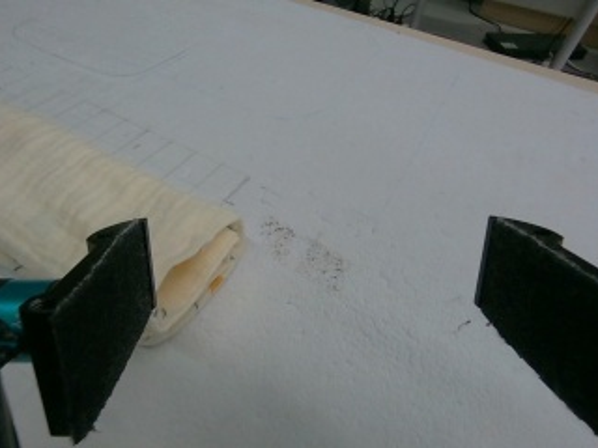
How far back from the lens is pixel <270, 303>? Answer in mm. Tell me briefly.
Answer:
Estimated at 180 millimeters.
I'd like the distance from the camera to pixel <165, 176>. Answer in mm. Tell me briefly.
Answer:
227 millimeters from the camera.
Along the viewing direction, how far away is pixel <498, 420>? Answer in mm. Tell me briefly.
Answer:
158 millimeters.
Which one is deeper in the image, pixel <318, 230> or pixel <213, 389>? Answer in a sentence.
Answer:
Pixel <318, 230> is more distant.
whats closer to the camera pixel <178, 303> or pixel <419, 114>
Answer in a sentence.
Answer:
Pretty sure it's pixel <178, 303>.
